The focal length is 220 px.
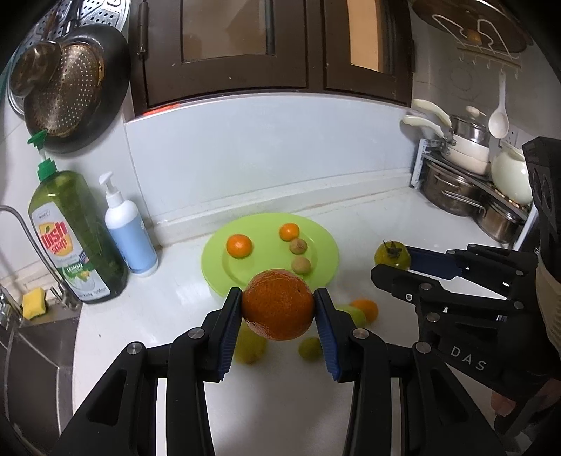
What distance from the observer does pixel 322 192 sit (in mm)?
469

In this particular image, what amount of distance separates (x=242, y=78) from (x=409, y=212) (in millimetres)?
489

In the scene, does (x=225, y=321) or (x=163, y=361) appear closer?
(x=163, y=361)

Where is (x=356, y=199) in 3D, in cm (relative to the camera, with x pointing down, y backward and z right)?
(-9.9, -51.6, 20.0)

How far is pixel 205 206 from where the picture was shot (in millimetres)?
395

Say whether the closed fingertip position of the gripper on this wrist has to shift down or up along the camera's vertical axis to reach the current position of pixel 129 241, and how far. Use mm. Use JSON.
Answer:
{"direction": "up", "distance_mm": 29}

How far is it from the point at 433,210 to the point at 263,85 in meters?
0.527

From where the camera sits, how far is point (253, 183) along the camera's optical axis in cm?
40.9

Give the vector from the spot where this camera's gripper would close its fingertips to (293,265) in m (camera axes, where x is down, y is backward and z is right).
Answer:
(0.004, -0.181, 0.023)

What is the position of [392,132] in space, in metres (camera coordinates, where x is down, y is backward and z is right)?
(-0.280, -0.462, 0.305)

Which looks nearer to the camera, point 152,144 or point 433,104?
point 152,144

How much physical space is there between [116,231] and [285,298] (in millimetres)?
287

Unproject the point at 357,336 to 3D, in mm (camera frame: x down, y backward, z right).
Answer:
(38, -74, 31)

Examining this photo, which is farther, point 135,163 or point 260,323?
point 135,163

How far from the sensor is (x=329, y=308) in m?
0.095

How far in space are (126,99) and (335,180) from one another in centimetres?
46.7

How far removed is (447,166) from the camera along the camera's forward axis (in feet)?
1.395

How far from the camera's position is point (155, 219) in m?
0.365

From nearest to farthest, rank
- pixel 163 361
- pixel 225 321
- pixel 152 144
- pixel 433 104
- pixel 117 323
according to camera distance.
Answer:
pixel 163 361, pixel 225 321, pixel 117 323, pixel 152 144, pixel 433 104

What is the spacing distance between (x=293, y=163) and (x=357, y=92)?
0.923 ft

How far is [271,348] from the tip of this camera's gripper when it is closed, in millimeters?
139

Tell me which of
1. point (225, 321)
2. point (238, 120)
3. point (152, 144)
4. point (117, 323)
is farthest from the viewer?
point (238, 120)

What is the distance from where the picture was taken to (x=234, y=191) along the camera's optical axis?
1.323 ft

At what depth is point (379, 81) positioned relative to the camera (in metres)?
0.426

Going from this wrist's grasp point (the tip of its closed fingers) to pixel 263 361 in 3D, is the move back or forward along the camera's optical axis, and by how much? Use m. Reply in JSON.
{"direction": "forward", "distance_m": 0.088}

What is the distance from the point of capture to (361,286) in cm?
29.9

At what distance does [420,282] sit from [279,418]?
0.186m
